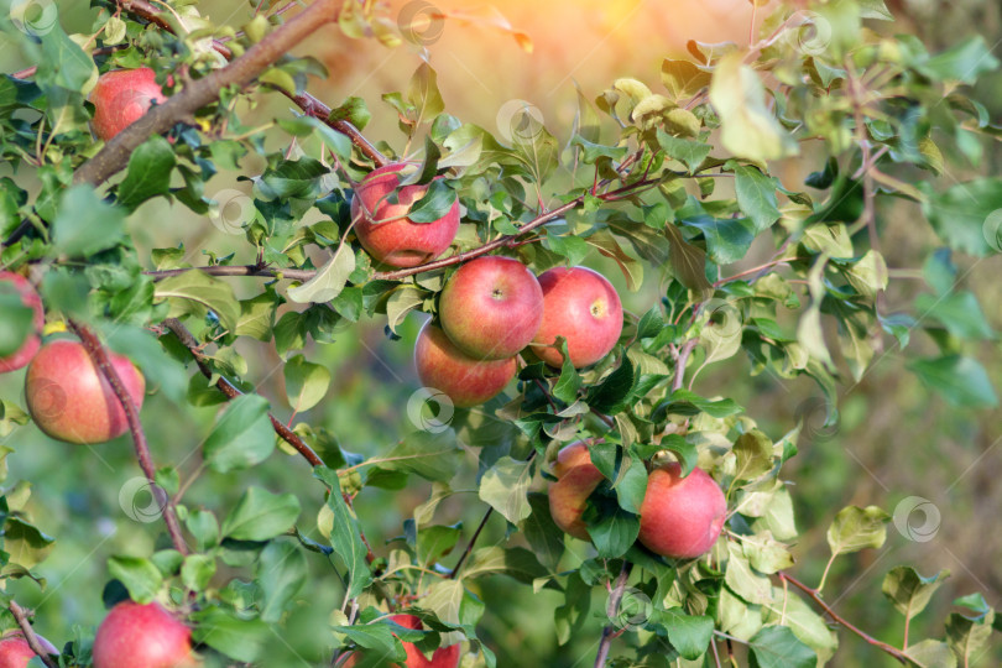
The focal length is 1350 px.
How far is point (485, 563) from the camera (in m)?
1.077
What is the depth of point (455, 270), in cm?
99.2
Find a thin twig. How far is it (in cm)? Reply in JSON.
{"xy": [134, 424], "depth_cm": 74.7}
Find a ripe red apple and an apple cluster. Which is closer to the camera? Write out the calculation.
Ripe red apple: pixel (78, 393), depth ≈ 82.3 cm
Apple cluster: pixel (483, 298), depth ≈ 96.3 cm
Depths: 82.3 < 96.3
Closer to the camera: ripe red apple
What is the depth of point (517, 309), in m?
0.981
